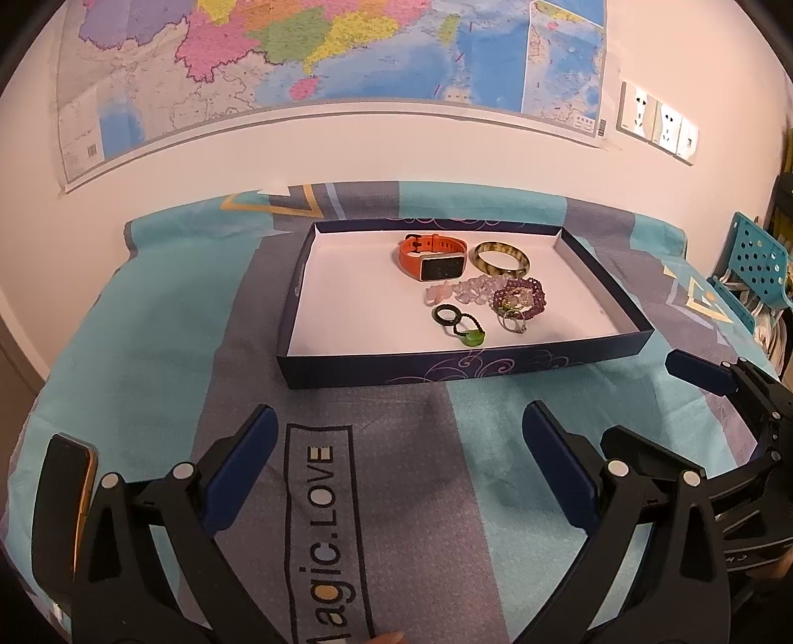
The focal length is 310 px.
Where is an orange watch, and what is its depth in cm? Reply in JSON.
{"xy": [455, 258], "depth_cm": 26.5}
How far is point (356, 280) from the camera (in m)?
0.272
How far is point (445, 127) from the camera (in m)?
0.326
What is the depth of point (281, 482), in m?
0.140
